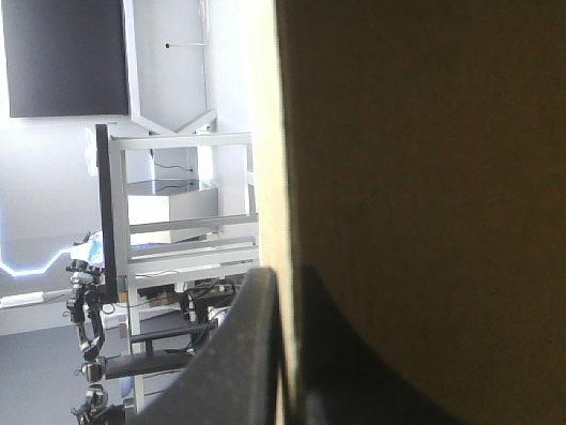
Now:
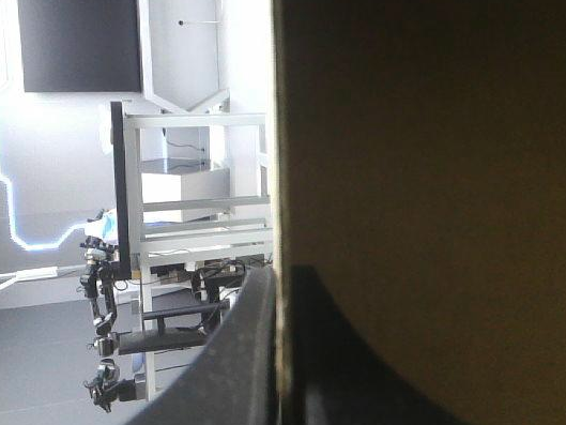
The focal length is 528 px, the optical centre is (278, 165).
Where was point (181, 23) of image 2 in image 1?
[167, 45]
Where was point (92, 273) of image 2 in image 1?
[78, 297]
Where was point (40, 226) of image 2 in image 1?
[25, 251]
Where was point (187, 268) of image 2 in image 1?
[177, 289]
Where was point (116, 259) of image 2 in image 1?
[102, 282]
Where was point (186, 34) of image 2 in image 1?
[173, 57]
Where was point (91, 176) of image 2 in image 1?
[78, 199]
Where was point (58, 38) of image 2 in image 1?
[44, 62]
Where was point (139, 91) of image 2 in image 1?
[126, 114]
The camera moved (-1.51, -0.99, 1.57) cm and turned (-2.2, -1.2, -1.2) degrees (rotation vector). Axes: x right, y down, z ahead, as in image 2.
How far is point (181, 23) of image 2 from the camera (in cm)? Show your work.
Match in image 1: (167, 45)
Lens distortion: small
Corrected for the turn = (167, 45) rotated by (2.2, 1.2, 1.2) degrees = (180, 22)
Shift in x = 180 - 181 = -1 px, too small to triangulate
Depth ≈ 591.5 cm
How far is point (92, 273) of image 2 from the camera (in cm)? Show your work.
Match in image 1: (78, 297)
Lens distortion: small
Corrected for the turn = (78, 297) rotated by (2.2, 1.2, 1.2) degrees = (90, 271)
Shift in x = 90 - 92 = -2 px, too small to triangulate
Depth ≈ 292.0 cm
